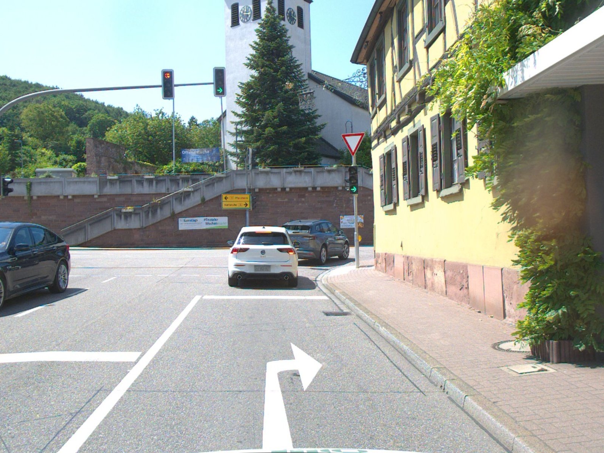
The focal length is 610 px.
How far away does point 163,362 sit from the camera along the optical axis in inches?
262

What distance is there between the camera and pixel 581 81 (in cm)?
604

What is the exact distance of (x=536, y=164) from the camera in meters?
6.36

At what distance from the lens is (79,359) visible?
674cm

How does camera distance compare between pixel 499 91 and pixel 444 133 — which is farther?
pixel 444 133

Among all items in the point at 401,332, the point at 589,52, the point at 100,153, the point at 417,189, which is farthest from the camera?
the point at 100,153

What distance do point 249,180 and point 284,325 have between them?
1365 inches

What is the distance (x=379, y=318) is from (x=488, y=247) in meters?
1.96

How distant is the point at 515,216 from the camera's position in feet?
21.3

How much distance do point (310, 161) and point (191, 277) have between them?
32.8 meters

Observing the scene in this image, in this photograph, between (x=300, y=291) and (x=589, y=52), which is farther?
(x=300, y=291)

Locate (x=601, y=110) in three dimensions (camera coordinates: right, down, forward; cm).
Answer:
(293, -108, 602)

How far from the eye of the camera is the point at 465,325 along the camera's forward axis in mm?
8283

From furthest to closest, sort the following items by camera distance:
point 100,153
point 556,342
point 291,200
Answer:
point 100,153 > point 291,200 > point 556,342

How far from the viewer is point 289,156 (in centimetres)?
4952

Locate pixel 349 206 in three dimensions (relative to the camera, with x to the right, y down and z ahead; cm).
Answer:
(342, -138, 4421)

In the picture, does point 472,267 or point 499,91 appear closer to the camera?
point 499,91

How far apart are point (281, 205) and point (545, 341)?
125 ft

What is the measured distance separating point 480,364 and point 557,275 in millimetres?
1116

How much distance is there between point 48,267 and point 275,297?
4.88 m

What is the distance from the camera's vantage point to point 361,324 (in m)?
9.53

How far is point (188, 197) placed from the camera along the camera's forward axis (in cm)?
4322

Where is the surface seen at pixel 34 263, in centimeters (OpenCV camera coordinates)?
(-534, 70, 1202)
